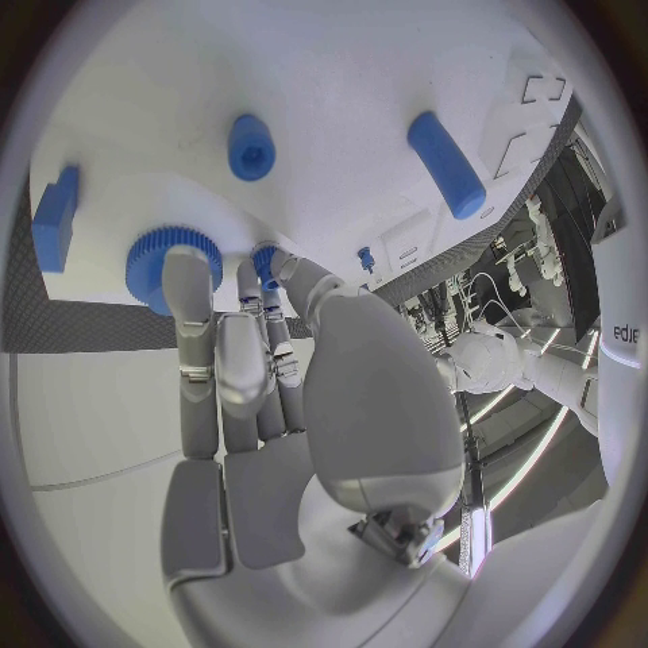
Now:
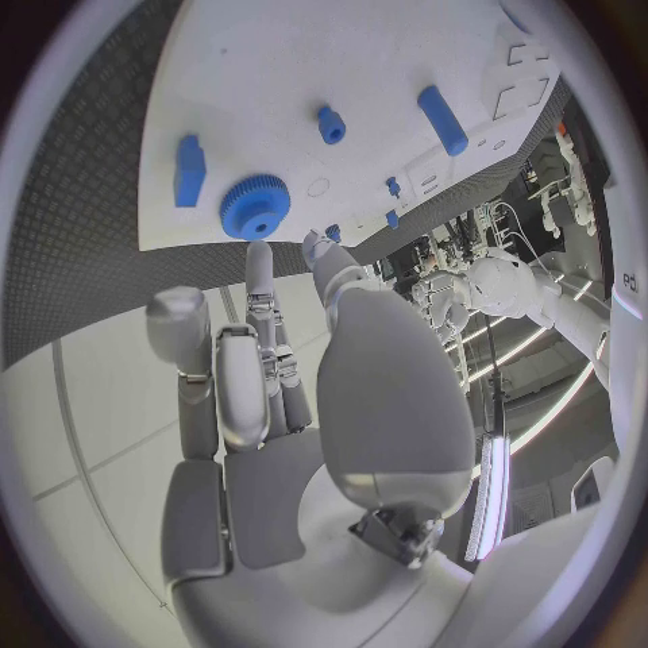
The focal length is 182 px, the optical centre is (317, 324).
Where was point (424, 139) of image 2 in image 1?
[408, 201]
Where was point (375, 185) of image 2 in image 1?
[344, 256]
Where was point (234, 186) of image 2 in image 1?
[139, 239]
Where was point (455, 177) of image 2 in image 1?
[436, 250]
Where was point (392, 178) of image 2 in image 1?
[365, 249]
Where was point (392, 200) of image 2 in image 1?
[364, 274]
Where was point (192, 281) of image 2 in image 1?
[124, 337]
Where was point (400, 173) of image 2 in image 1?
[375, 243]
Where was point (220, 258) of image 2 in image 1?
[153, 319]
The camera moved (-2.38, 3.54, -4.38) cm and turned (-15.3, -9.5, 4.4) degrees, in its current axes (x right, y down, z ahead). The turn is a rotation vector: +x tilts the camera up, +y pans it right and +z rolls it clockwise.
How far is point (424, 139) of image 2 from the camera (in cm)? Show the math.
Same point in image 1: (408, 201)
Lens distortion: too large to triangulate
Estimated depth ≈ 13.1 cm
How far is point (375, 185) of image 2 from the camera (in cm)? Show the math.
Same point in image 1: (344, 256)
Lens distortion: too large to triangulate
Estimated depth ≈ 19.6 cm
